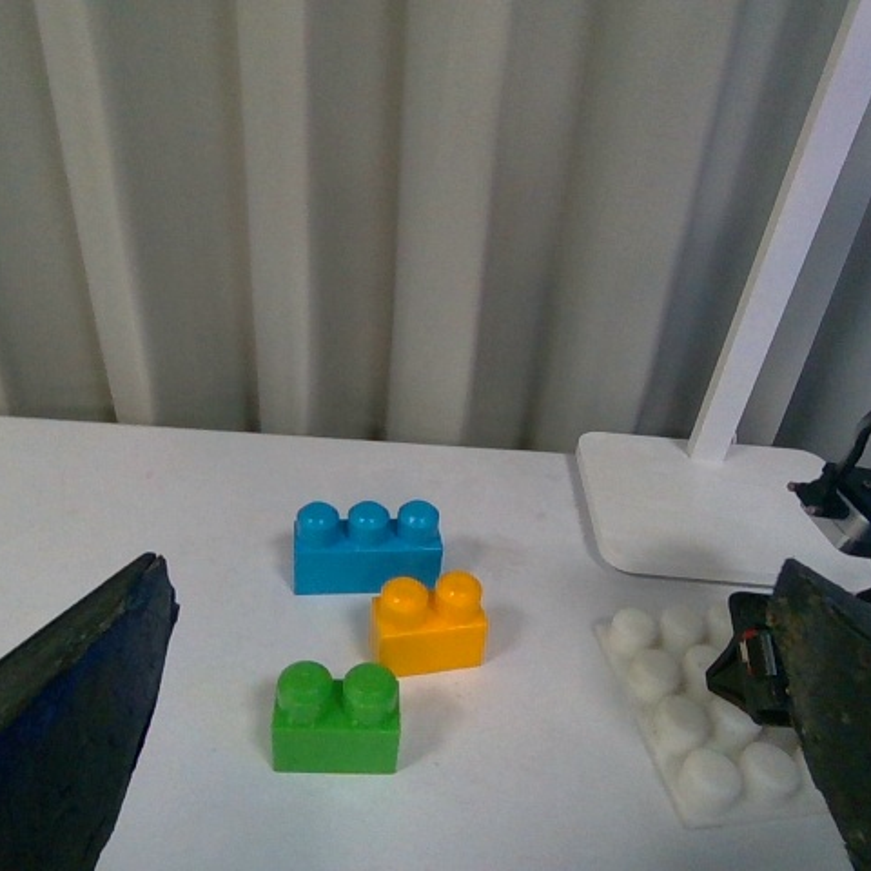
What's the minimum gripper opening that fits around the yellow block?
6.8 centimetres.
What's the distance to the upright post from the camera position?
51.1 centimetres.
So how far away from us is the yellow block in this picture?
41.6 centimetres.
